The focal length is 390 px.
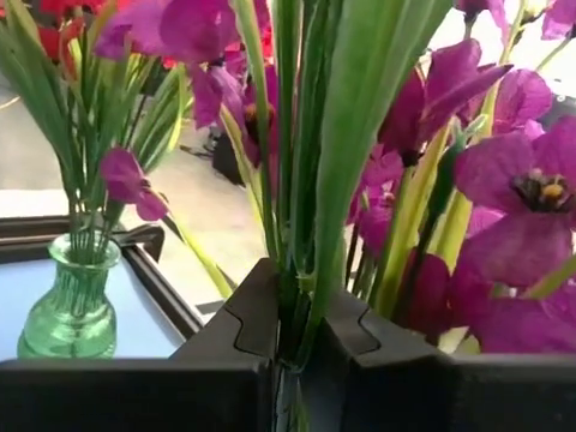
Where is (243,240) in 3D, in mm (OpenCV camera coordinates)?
(-297, 157, 2500)

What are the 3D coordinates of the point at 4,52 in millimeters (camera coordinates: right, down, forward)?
(-115, -67, 145)

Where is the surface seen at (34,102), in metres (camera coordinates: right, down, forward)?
(-0.115, -0.052, 0.165)

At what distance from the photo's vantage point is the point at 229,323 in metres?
0.067

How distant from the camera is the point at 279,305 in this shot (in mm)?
79

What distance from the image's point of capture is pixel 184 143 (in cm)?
378.4

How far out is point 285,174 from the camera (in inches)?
3.27

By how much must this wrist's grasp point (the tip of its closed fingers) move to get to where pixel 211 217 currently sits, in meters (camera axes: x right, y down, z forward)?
(-0.524, -0.006, 2.503)

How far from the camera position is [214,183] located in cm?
322.0

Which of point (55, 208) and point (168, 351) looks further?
point (55, 208)

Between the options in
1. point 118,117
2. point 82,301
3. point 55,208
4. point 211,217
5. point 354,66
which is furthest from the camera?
point 211,217

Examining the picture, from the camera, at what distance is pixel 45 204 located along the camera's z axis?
1.733ft

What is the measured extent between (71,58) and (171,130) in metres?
0.064

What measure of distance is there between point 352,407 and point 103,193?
0.204m

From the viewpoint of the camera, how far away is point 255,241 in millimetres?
2550

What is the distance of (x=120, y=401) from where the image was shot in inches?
1.26

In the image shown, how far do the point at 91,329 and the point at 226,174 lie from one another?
319.4 centimetres

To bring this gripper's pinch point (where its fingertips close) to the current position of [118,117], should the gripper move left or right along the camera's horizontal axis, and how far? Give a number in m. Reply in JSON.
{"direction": "left", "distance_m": 0.086}

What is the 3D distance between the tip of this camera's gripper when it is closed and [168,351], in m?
0.333

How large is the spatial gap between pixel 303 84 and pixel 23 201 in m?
0.579

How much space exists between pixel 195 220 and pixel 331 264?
2.497 m

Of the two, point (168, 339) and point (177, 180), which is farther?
point (177, 180)

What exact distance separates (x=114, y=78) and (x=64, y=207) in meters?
0.442

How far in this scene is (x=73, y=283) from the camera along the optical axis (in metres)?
0.266

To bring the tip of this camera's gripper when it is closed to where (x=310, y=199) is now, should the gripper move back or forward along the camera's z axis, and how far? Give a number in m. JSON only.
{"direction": "back", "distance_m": 0.029}

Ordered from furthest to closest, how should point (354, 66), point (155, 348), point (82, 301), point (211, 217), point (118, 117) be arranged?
point (211, 217)
point (155, 348)
point (82, 301)
point (118, 117)
point (354, 66)

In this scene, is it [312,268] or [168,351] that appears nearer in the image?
[312,268]
